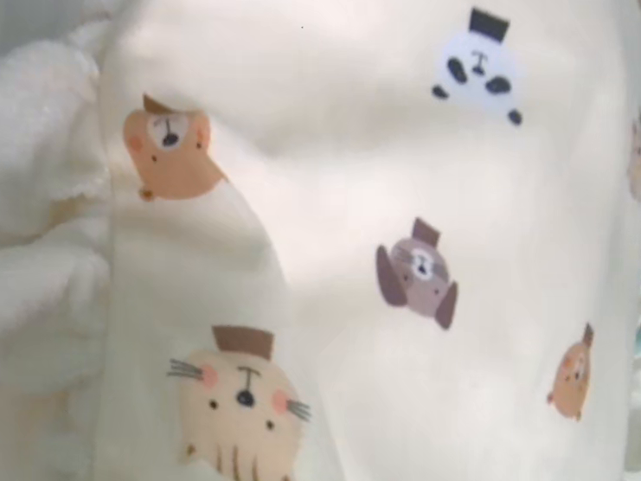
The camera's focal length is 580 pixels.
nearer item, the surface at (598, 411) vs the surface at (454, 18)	the surface at (454, 18)
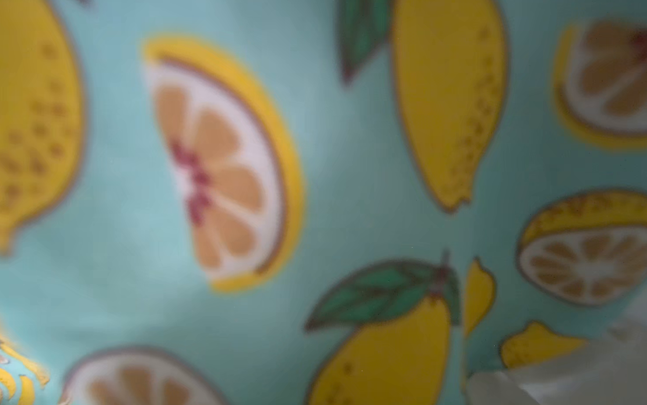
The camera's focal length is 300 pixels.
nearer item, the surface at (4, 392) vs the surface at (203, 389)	the surface at (203, 389)
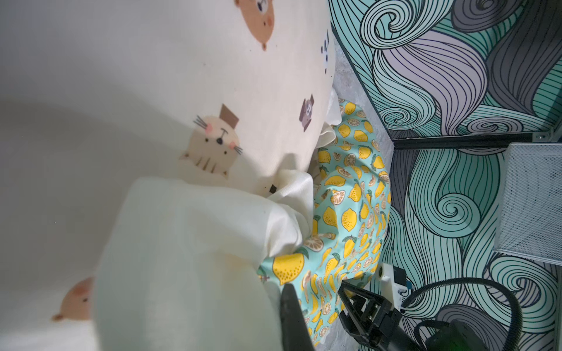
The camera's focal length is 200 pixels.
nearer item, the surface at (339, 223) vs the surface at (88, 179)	the surface at (88, 179)
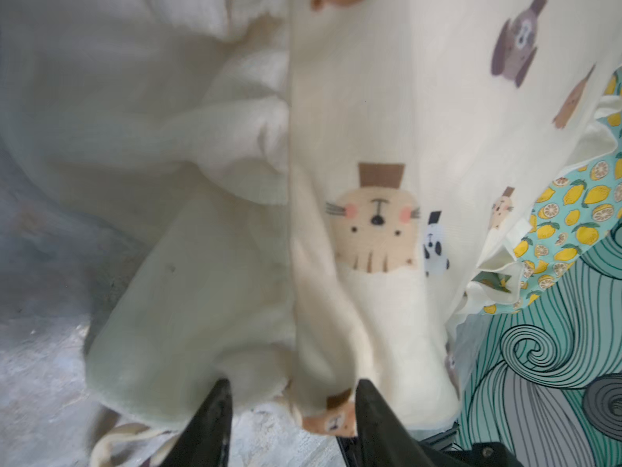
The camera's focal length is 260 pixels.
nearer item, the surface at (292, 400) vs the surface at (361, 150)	the surface at (361, 150)
